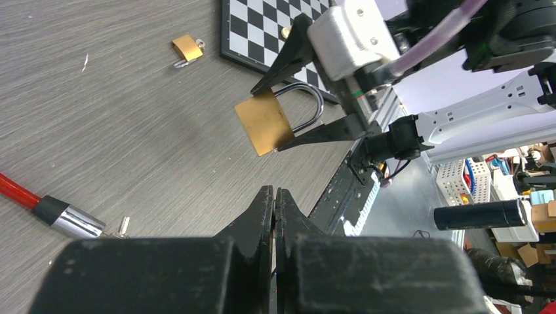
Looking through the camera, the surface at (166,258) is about 3.3 centimetres away.
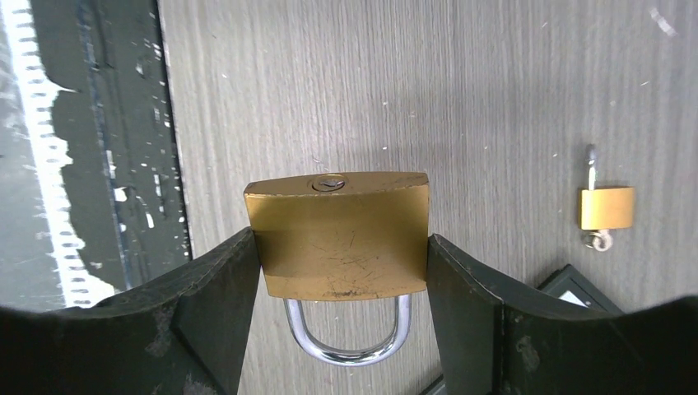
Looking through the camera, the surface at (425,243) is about 13.7 centimetres away.
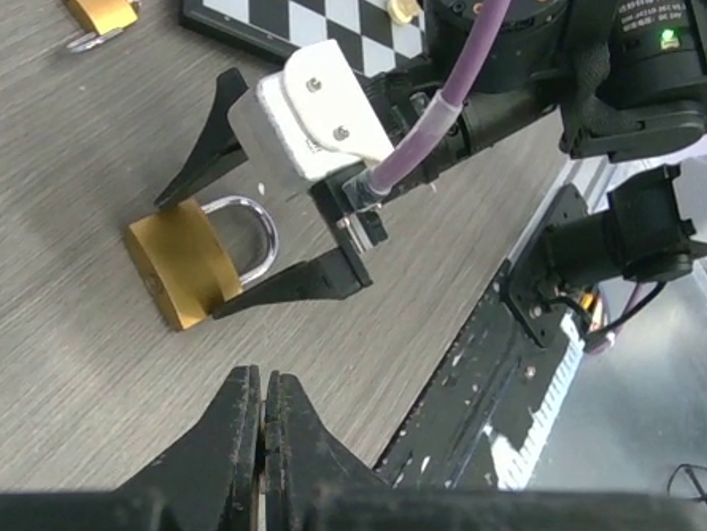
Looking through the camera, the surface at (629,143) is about 33.5 centimetres away.
